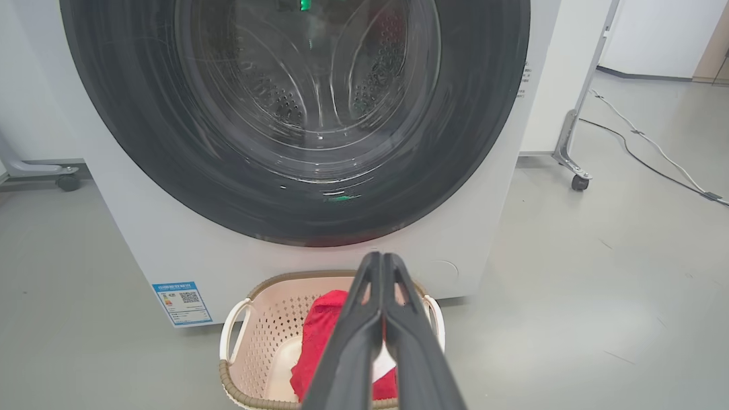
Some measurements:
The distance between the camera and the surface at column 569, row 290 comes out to 69 centimetres.
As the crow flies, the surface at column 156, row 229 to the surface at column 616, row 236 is 104 centimetres.
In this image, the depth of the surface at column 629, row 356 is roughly 56 centimetres.
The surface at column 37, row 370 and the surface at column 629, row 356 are 99 centimetres apart.
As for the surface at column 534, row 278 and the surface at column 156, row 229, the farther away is the surface at column 534, row 278.
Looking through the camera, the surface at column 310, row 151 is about 47 centimetres away.
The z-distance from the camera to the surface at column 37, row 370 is 53 centimetres.
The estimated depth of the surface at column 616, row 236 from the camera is 86 centimetres.
